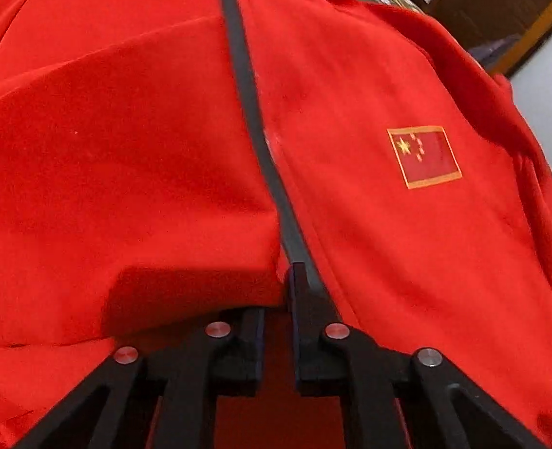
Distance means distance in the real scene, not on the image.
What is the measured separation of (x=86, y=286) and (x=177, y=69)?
0.332 ft

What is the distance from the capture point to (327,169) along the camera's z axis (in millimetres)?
147

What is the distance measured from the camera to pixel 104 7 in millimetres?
118

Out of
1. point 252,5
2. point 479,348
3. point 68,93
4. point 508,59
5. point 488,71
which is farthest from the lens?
point 488,71

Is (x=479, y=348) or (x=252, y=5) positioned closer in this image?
(x=479, y=348)

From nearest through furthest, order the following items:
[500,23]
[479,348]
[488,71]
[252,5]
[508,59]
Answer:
[479,348]
[252,5]
[508,59]
[488,71]
[500,23]

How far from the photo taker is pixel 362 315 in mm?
126

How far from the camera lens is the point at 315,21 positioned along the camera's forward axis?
0.165 meters

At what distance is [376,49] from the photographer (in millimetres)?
181

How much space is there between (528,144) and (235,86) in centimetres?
22.7

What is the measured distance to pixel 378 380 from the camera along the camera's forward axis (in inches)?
2.55

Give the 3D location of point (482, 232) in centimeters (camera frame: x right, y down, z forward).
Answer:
(13.9, 0.9, 16.8)

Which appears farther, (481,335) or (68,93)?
(481,335)

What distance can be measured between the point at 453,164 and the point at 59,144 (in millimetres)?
231

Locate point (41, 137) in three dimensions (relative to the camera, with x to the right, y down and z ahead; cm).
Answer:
(-10.3, -3.5, 9.7)

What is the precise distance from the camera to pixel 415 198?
0.526ft

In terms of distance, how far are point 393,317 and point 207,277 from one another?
3.37 inches

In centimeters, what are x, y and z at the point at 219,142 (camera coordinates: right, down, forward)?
(-2.5, -3.6, 12.7)

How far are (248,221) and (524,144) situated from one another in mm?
225

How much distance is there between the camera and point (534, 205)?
0.169 m

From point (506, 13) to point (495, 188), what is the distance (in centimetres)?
184.5

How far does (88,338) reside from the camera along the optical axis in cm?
9.9

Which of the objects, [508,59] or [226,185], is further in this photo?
[508,59]
